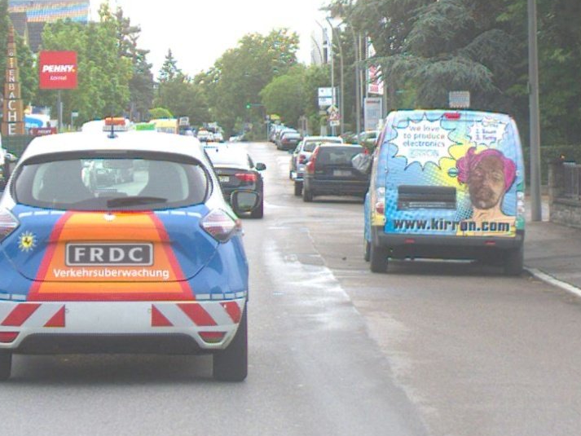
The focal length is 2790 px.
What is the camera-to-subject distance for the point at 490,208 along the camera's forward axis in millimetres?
31134

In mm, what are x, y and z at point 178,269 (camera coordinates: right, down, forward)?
(-658, 300, 16394)

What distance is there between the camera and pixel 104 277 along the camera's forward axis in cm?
1632

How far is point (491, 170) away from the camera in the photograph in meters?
31.2

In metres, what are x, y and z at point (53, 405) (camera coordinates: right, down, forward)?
(-1.33, 1.05, 15.68)

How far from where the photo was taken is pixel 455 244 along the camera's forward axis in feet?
107

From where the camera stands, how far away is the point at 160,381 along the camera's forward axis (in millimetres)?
16675

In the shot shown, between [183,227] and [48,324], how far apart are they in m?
0.97

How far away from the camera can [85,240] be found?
16.3 meters

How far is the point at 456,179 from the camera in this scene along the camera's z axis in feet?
102

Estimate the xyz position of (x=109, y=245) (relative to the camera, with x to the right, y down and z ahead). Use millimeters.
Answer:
(-1059, 162, 16312)

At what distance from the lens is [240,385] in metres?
16.7

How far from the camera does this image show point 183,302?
16263 millimetres
